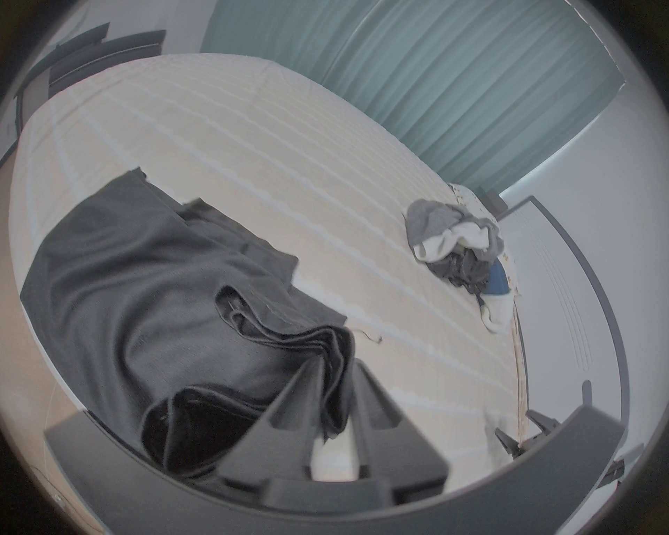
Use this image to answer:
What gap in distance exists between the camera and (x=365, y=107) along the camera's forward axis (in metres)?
1.108

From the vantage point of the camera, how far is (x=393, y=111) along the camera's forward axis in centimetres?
106.2

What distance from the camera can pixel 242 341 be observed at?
0.118 meters

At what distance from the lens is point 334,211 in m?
0.267

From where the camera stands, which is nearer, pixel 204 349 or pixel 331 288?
pixel 204 349

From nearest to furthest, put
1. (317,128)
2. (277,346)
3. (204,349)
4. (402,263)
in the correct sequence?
1. (204,349)
2. (277,346)
3. (402,263)
4. (317,128)

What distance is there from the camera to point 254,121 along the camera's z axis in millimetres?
282

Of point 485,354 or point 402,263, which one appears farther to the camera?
point 485,354

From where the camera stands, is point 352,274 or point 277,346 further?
point 352,274

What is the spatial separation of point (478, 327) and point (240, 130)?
66.8cm

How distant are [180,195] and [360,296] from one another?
0.791 ft

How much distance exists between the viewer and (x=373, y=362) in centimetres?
18.6

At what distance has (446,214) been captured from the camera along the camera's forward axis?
33.7cm

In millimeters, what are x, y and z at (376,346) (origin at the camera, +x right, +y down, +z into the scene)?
(50, 92, 198)

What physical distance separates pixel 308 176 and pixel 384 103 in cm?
139.9

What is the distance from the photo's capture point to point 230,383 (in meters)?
0.101

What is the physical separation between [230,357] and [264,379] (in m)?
0.029

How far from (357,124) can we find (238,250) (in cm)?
77.8

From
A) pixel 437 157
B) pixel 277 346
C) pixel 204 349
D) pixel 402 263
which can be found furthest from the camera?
pixel 437 157

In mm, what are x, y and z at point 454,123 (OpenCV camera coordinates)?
(889, -1071, 952)

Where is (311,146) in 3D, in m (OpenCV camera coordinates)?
(-0.047, -0.251, 0.332)

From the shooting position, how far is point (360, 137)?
538 mm

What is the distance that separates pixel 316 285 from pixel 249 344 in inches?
3.74
